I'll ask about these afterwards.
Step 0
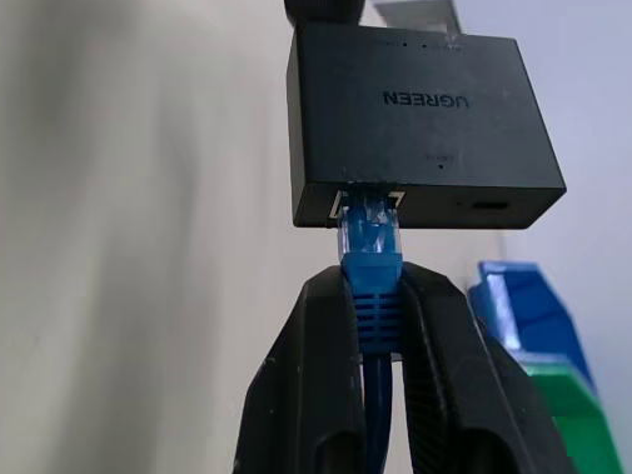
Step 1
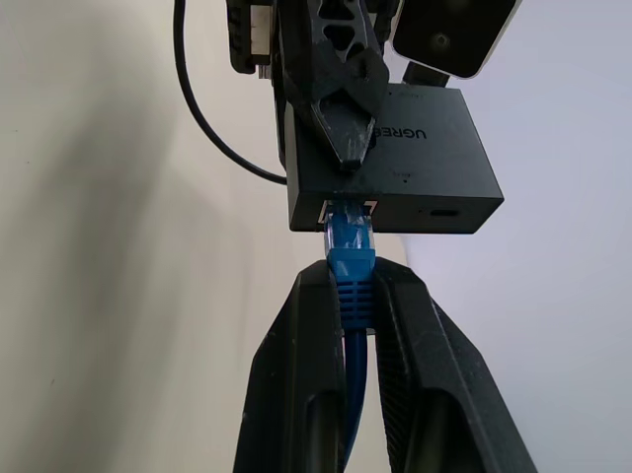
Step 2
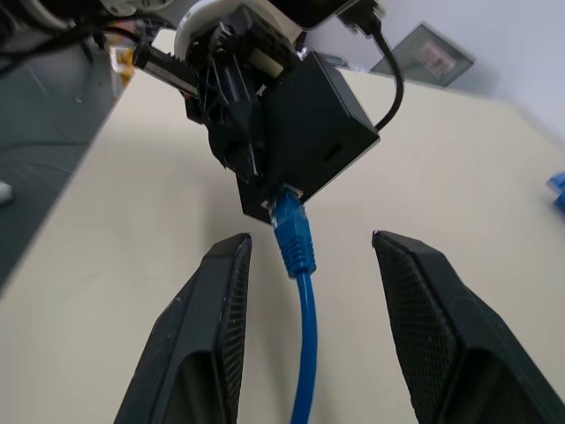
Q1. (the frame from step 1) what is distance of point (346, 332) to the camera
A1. roughly 0.089 metres

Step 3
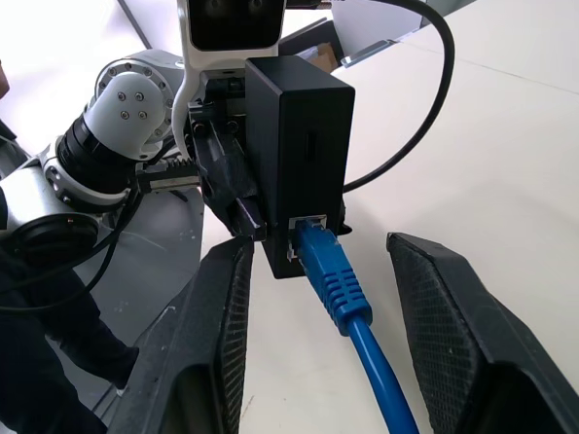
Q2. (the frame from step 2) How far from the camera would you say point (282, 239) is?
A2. roughly 0.137 metres

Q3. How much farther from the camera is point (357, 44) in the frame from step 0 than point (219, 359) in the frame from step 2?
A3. 0.055 metres

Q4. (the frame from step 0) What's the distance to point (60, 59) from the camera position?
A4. roughly 0.199 metres

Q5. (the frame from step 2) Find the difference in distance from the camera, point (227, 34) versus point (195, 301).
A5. roughly 0.099 metres

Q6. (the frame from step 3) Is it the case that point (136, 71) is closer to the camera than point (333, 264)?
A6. no

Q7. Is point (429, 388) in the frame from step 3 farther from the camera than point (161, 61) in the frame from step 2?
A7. no

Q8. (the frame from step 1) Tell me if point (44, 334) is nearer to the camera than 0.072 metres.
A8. no

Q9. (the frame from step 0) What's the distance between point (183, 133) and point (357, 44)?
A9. roughly 0.150 metres

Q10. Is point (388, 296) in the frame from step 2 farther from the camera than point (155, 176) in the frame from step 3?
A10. no

